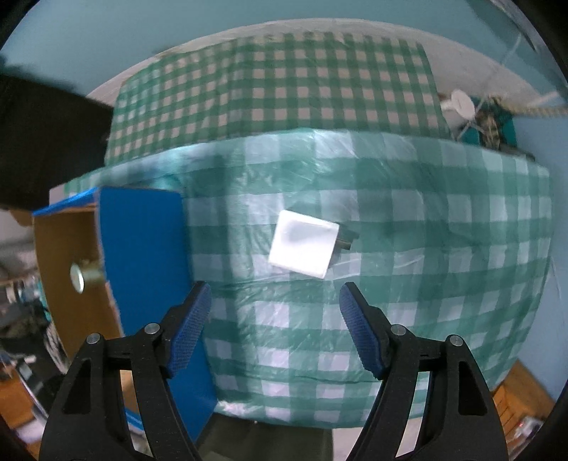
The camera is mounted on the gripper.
<question>Let me know the depth of the spot at pixel [438, 162]. Use millimetres.</question>
<answer>about 164 mm</answer>
<question>I'm trying to figure out how much farther back the spot at pixel [328, 373] is than the spot at pixel [445, 168]. Any idea? Use millimetres.</question>
<answer>about 44 mm</answer>
<question>I'd like the distance from the camera to the spot at pixel [261, 283]. Use millimetres.</question>
<answer>about 212 mm</answer>
<question>If I'm looking through this camera, how far away is the spot at pixel [423, 143]? Use millimetres.</question>
<answer>about 165 mm</answer>
<question>Along the camera's optical axis, how much farther is the spot at pixel [404, 258] than the spot at pixel [361, 338]? Use millimetres.</question>
<answer>about 102 mm</answer>
